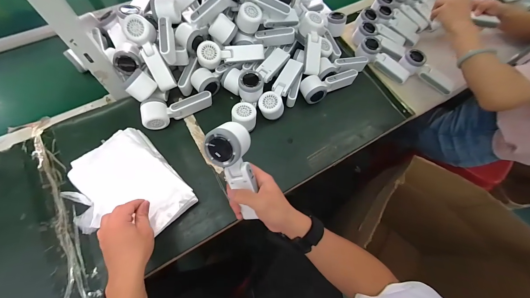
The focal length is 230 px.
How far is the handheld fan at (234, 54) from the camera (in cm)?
57.8
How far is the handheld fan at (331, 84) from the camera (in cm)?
61.6
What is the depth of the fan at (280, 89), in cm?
58.7
